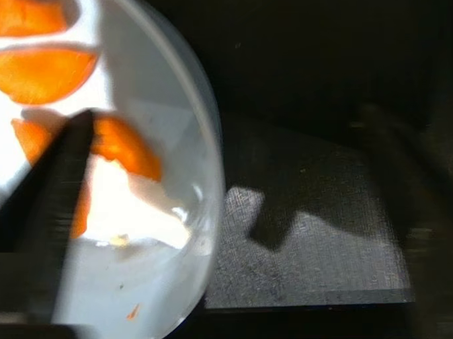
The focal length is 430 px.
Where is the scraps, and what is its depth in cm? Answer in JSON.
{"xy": [38, 72], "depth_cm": 12.8}
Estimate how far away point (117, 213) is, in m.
0.143
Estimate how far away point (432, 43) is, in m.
0.118
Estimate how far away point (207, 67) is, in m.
0.140
